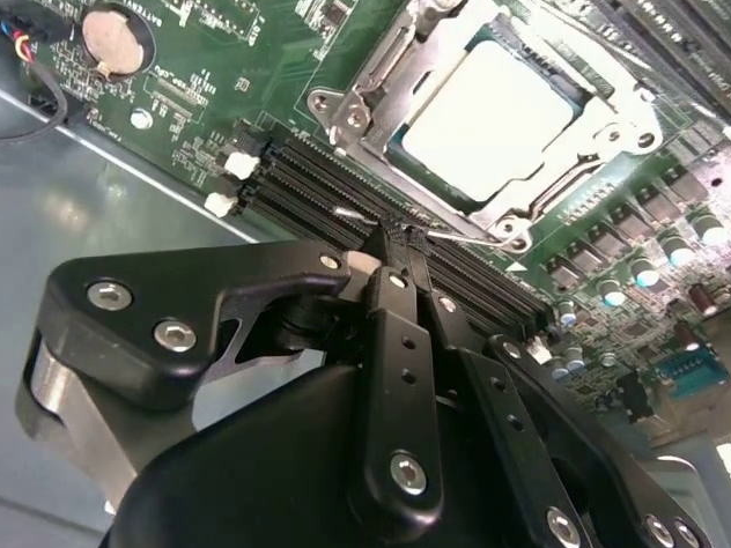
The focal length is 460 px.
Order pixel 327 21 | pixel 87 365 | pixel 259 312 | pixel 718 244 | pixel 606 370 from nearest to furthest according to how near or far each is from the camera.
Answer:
pixel 87 365 < pixel 259 312 < pixel 327 21 < pixel 718 244 < pixel 606 370

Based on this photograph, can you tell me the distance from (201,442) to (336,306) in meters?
0.053

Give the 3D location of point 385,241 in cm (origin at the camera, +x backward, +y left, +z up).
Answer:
(-14.2, -0.6, 1.0)

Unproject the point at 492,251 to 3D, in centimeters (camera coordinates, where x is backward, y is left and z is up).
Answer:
(-18.8, -5.2, 0.9)

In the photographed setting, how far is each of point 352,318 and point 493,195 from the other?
8.2 centimetres

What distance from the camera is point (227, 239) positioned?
0.185 metres

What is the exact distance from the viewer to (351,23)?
0.140 metres

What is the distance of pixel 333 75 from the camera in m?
0.151

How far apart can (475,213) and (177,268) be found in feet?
0.383

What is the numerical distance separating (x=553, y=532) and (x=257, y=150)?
0.133m

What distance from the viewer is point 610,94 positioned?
0.467 ft

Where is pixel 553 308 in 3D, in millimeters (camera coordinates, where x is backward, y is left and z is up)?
(-204, -83, -15)

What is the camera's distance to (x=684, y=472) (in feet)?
0.633

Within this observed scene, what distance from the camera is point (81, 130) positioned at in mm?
172

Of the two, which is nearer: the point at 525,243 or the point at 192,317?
the point at 192,317

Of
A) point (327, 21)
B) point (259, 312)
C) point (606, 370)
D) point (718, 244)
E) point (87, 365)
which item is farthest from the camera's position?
point (606, 370)

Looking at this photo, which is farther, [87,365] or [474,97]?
[474,97]

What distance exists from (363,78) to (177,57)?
0.065 meters

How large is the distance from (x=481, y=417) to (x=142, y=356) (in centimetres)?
5.7

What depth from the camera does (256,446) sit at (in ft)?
0.210

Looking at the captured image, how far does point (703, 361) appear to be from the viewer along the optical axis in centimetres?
20.5

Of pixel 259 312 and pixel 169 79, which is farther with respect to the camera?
pixel 169 79

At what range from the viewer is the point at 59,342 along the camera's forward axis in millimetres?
66
